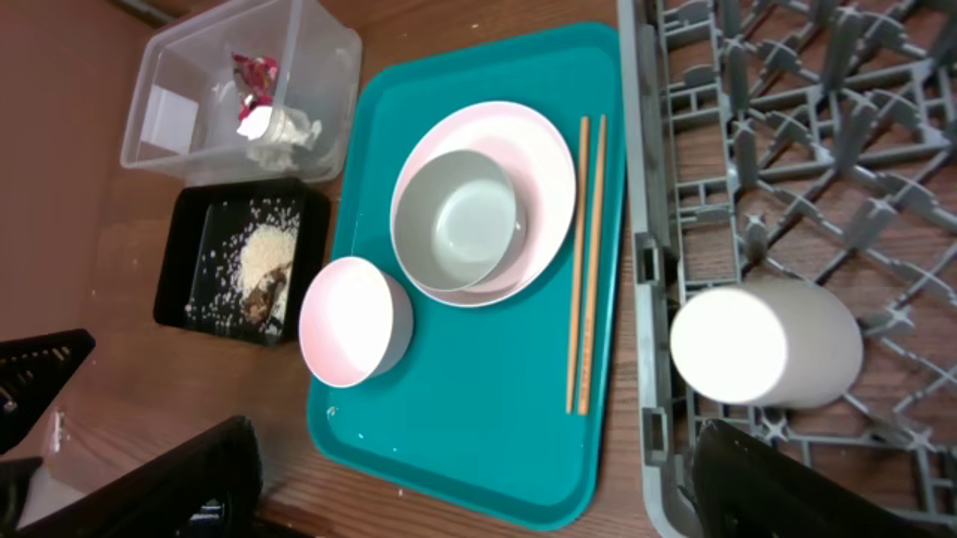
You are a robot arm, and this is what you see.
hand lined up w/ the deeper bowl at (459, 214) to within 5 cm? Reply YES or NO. NO
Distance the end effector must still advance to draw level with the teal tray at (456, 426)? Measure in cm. 25 cm
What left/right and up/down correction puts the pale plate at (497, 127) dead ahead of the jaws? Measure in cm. right by 2 cm and up by 0 cm
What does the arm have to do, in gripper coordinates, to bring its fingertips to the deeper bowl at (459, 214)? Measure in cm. left by 2 cm, down by 7 cm and forward by 36 cm
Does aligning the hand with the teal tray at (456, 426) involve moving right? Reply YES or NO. NO
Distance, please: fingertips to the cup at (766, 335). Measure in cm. 18 cm
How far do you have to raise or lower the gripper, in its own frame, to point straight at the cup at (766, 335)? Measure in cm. down by 5 cm
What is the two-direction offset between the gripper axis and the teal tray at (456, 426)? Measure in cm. left by 2 cm and down by 23 cm
